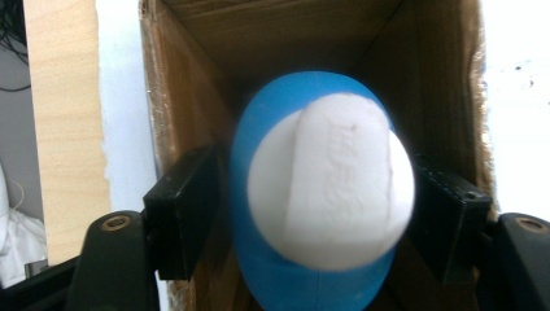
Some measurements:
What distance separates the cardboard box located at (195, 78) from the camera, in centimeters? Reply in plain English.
The cardboard box located at (195, 78) has a depth from the camera of 11.7cm.
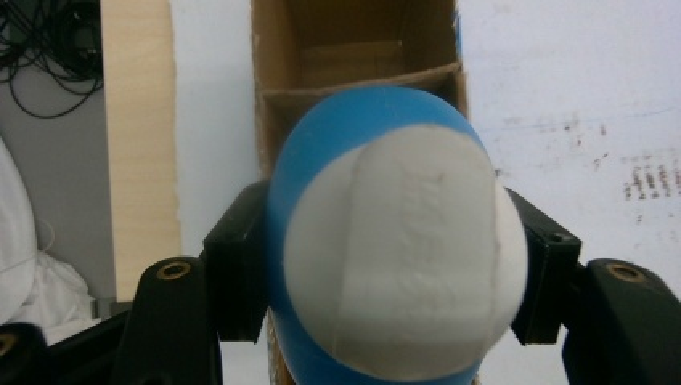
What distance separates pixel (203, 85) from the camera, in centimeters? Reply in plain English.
Pixel (203, 85) has a depth from the camera of 35.1cm.
